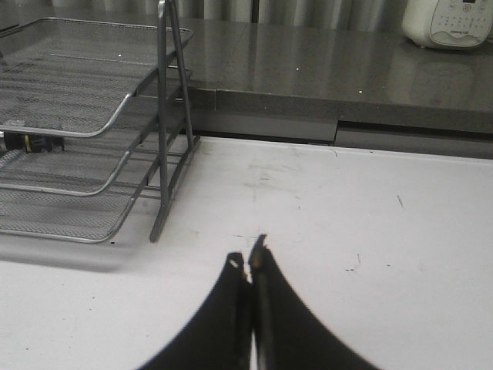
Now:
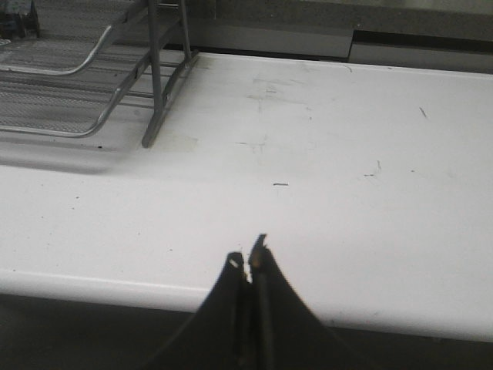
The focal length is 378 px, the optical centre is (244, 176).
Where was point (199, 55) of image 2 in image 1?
[201, 139]
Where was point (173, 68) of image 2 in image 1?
[178, 158]
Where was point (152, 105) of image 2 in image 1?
[158, 197]
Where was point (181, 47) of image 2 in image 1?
[185, 132]
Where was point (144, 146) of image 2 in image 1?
[151, 240]
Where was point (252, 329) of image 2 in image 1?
on the gripper
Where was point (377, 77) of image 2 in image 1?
[360, 161]
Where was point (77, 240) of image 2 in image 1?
[94, 343]
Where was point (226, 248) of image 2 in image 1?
hidden
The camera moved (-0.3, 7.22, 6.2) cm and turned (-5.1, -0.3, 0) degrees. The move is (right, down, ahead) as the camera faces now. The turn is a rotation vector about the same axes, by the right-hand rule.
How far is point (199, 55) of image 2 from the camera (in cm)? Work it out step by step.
In image 1: (201, 139)
Lens distortion: small
Without the rotation = (201, 139) rotated by (5.1, 0.3, 0) degrees = (202, 105)
Parallax in y = 105 − 55 = 50 px
Pixels from centre = 105 − 176 = -71 px
Depth = (focal length × move down − pixels from centre × move ahead) / parallax = (378 × 7.22 − (-71) × 6.2) / 50 = (2729.16 − (-440.2)) / 50 = 3169.36 / 50 = 63.4 cm
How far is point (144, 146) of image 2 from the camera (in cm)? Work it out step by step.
In image 1: (151, 240)
Lens distortion: small
Without the rotation = (151, 240) rotated by (5.1, 0.3, 0) degrees = (154, 206)
Parallax in y = 206 − 146 = 60 px
Pixels from centre = 206 − 176 = 30 px
Depth = (focal length × move down − pixels from centre × move ahead) / parallax = (378 × 7.22 − 30 × 6.2) / 60 = (2729.16 − 186) / 60 = 2543.16 / 60 = 42.4 cm
